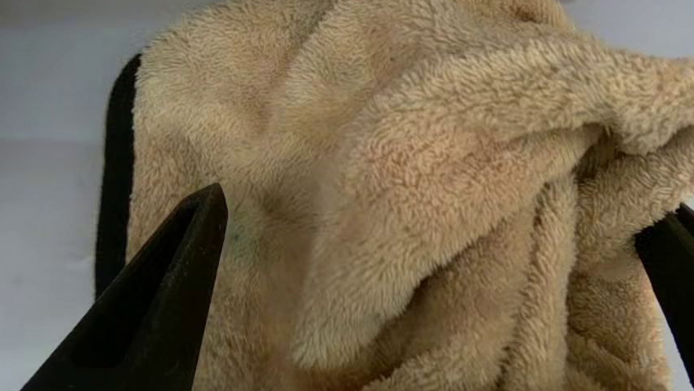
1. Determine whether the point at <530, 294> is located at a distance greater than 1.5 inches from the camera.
Yes
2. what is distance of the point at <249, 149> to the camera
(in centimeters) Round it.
12 centimeters
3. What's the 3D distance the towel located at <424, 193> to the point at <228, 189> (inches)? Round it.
2 inches
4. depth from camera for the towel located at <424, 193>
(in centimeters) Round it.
9 centimeters
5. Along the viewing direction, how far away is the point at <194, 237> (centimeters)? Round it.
10 centimeters
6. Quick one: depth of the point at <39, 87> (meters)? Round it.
0.14 meters
